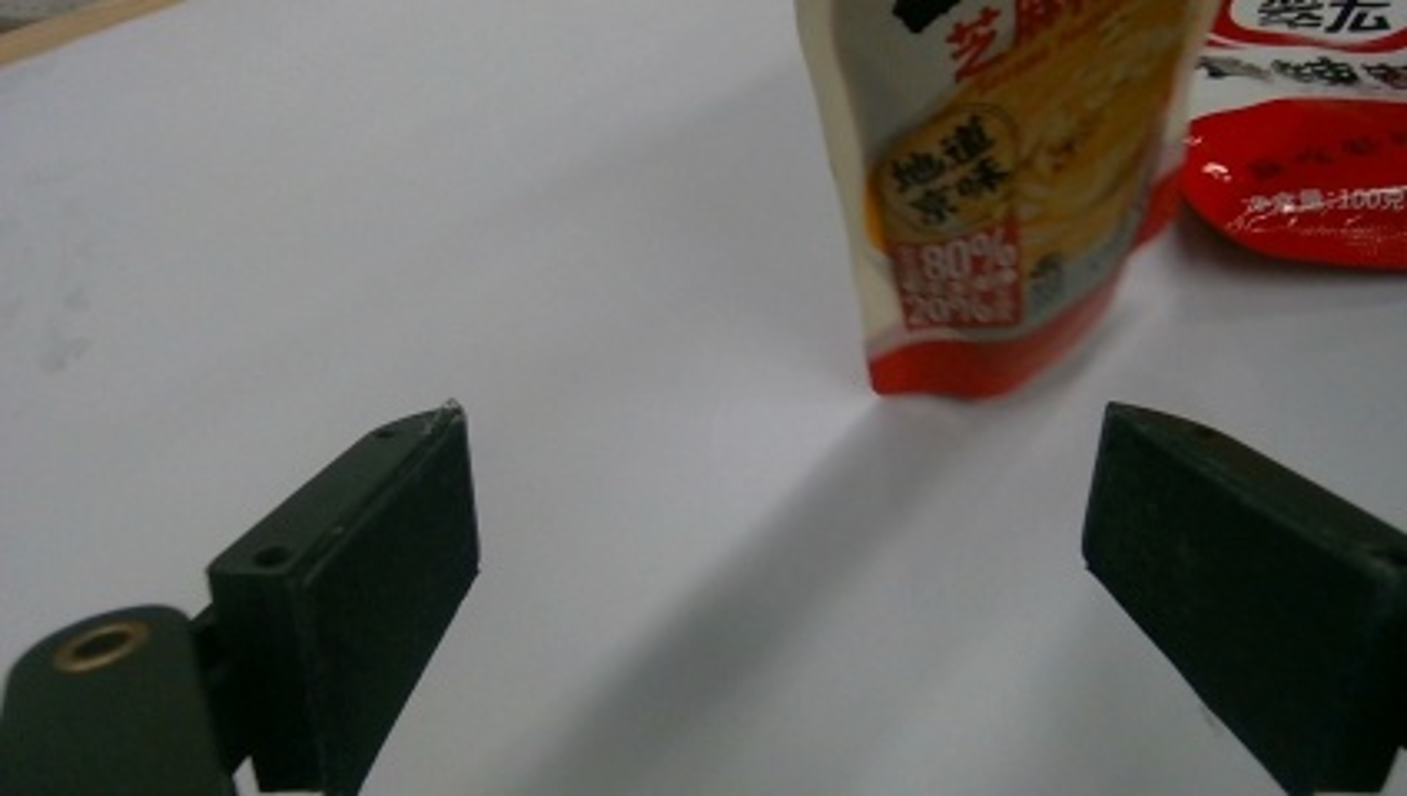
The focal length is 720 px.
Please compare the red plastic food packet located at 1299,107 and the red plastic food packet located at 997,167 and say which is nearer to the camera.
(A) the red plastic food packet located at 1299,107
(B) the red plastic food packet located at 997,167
B

